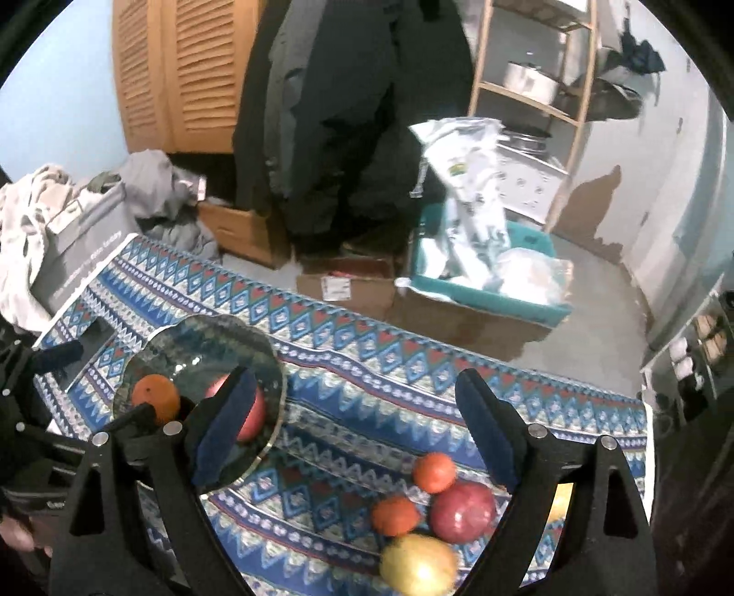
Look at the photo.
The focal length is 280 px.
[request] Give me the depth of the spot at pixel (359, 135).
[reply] Its depth is about 47.9 cm.
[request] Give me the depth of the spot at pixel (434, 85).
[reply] Its depth is about 44.2 cm.
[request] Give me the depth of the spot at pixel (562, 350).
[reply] Its depth is about 81.4 cm.
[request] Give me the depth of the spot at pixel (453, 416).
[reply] Its depth is about 31.3 cm.
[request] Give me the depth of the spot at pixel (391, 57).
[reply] Its depth is about 38.6 cm.
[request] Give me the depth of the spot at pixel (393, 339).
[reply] Its depth is about 36.5 cm.
